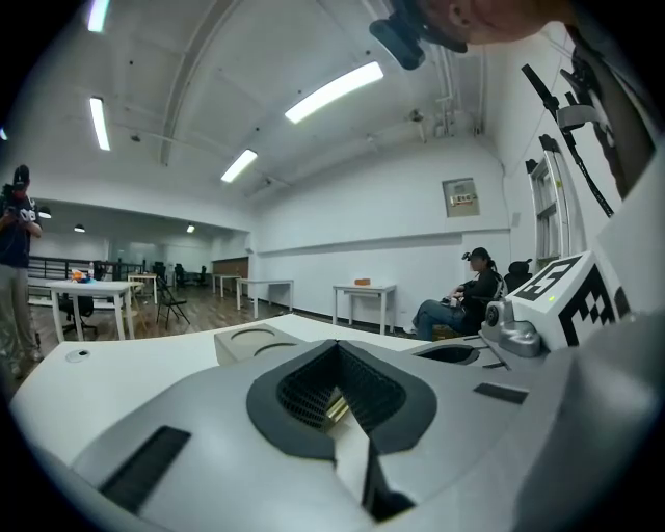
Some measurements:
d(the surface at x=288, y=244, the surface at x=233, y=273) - 131.1 inches
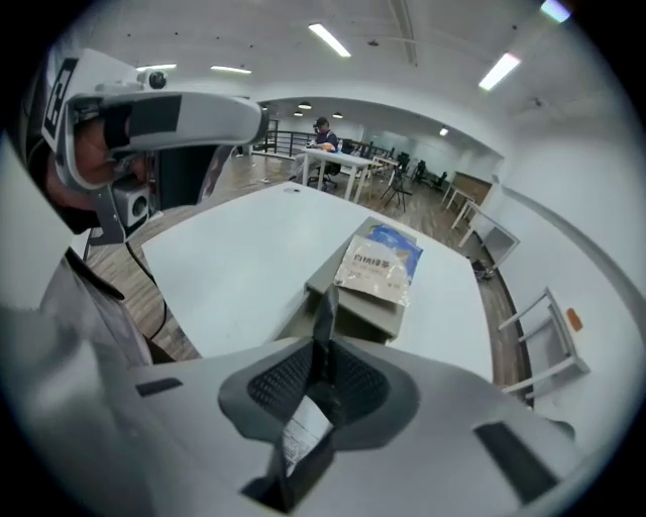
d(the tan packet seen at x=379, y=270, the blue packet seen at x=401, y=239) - 4.3 inches
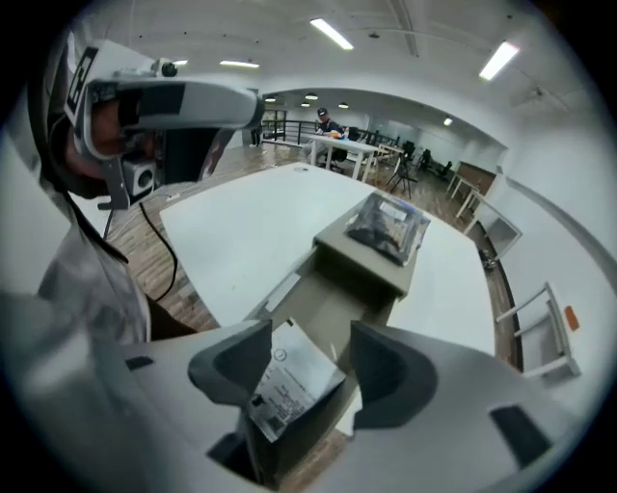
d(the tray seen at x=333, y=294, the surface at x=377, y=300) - 2.3 inches
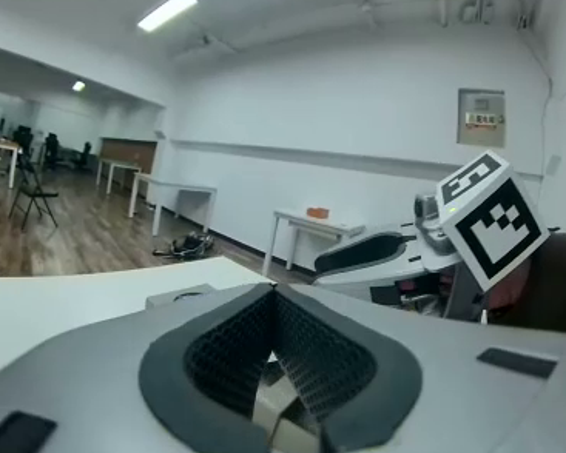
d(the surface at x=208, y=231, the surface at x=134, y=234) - 46.0 inches
